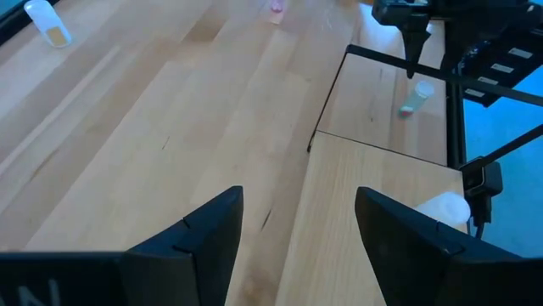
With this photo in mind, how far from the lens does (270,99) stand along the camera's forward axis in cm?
43.8

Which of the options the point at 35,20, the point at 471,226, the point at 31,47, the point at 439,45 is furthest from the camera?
the point at 439,45

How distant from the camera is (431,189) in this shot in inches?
13.20

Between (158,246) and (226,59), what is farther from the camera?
(226,59)

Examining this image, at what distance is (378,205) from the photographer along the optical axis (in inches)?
3.45

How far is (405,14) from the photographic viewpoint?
0.321 m

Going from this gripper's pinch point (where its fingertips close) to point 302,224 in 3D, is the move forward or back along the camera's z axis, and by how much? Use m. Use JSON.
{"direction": "forward", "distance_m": 0.188}

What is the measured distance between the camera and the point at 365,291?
10.70 inches

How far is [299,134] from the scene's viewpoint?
412mm

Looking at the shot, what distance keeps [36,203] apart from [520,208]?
64.37 inches

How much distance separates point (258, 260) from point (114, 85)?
336 mm

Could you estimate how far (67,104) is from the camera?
392 millimetres

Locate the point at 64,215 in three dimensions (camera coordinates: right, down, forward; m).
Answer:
(-0.246, 0.070, 0.318)

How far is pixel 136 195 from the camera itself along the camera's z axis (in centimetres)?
34.0

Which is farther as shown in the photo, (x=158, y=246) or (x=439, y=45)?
(x=439, y=45)

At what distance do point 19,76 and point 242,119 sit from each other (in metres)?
0.340

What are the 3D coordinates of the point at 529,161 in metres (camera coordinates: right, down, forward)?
(1.209, 0.030, 1.283)

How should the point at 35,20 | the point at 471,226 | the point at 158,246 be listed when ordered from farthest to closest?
the point at 35,20 → the point at 471,226 → the point at 158,246

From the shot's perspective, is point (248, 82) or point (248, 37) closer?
point (248, 82)

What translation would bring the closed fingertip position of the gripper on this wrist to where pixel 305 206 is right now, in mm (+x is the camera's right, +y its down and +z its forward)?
(26, 38, 199)

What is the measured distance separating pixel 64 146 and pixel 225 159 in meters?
0.212

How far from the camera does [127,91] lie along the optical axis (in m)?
0.415

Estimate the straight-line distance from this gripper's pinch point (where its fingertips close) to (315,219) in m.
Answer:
0.202

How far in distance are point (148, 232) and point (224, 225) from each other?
0.925 feet

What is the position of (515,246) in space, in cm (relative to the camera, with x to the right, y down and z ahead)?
(99.4, 37.2, 111.8)

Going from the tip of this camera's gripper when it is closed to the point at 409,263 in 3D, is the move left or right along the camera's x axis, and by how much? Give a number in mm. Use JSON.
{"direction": "right", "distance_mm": 25}

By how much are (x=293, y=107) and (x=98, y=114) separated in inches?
11.23
